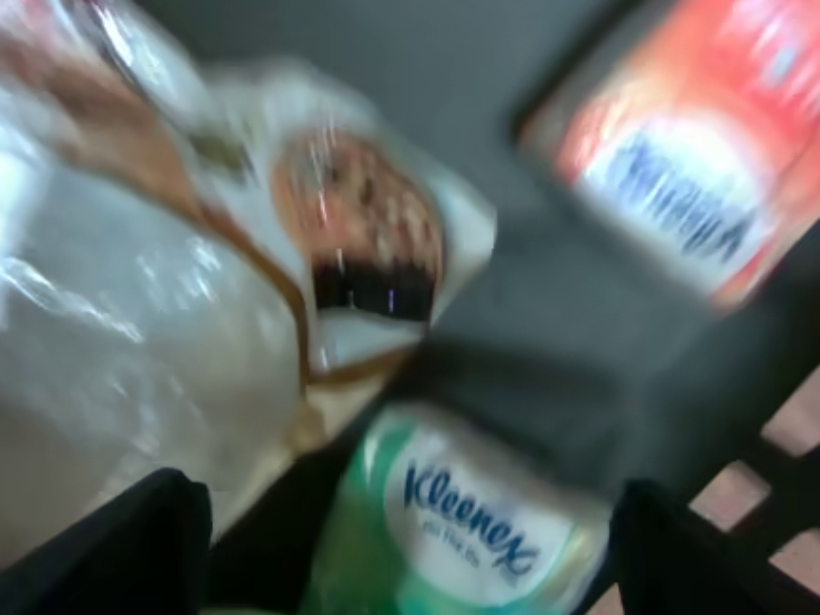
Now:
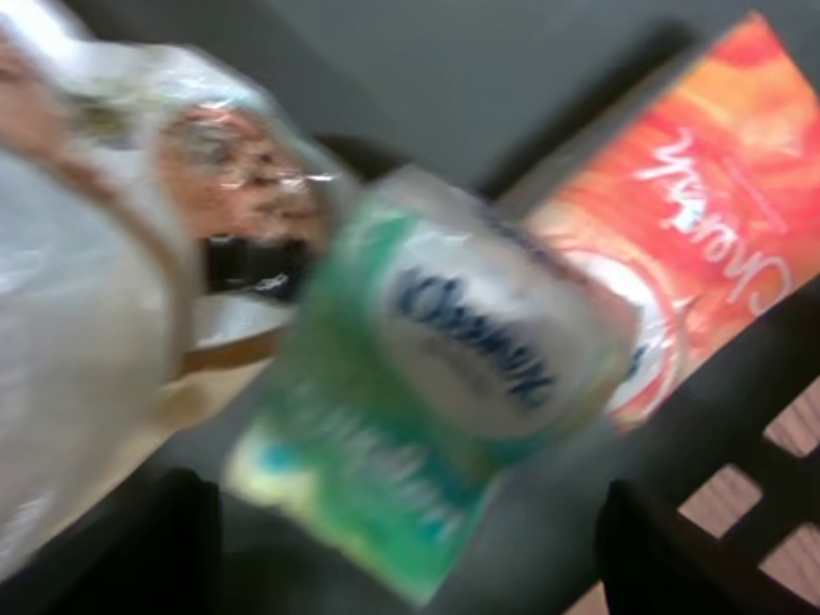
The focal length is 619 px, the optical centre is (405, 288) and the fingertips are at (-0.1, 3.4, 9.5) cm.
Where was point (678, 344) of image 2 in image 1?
[778, 215]
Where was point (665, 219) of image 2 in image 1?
[750, 77]
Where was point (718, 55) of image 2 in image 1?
out of view
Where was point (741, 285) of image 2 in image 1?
out of view
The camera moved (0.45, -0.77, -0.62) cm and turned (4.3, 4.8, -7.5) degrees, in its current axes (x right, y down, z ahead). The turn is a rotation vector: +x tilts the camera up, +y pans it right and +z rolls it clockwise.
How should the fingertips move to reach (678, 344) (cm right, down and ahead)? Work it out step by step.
In image 1: (778, 215)
Lens distortion: small
Corrected for the turn = (778, 215) rotated by (-4.3, -4.8, 7.5) degrees = (713, 307)
Parallax in y = 307 - 344 = -37 px
Pixels from centre = 307 - 288 = 19 px
Depth = (focal length * move down - pixels from centre * move ahead) / parallax = (619 * (-0.77) - 19 * (-0.62)) / (-37) = (-476.63 - (-11.78)) / (-37) = -464.85 / (-37) = 12.6 cm
Right of the camera = (x - centre x) * depth / focal length = (678 - 405) * 12.6 / 619 = 5.6 cm
Down from the camera = (y - centre y) * depth / focal length = (344 - 288) * 12.6 / 619 = 1.1 cm
From the fingertips = (right, down, depth) - fingertips = (5.6, 1.1, 12.6) - (-0.1, 3.4, 9.5) = (5.7, -2.3, 3.1) cm
Between the fingers? no
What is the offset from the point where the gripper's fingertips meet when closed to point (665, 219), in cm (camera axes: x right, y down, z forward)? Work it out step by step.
In image 1: (750, 77)
Lens distortion: small
Corrected for the turn = (750, 77) rotated by (-4.3, -4.8, 7.5) degrees = (699, 176)
Parallax in y = 176 - 219 = -43 px
Pixels from centre = 176 - 288 = -112 px
Depth = (focal length * move down - pixels from centre * move ahead) / parallax = (619 * (-0.77) - (-112) * (-0.62)) / (-43) = (-476.63 - 69.44) / (-43) = -546.07 / (-43) = 12.7 cm
Right of the camera = (x - centre x) * depth / focal length = (665 - 405) * 12.7 / 619 = 5.3 cm
Down from the camera = (y - centre y) * depth / focal length = (219 - 288) * 12.7 / 619 = -1.4 cm
From the fingertips = (right, down, depth) - fingertips = (5.3, -1.4, 12.7) - (-0.1, 3.4, 9.5) = (5.4, -4.8, 3.2) cm
Between the fingers? no
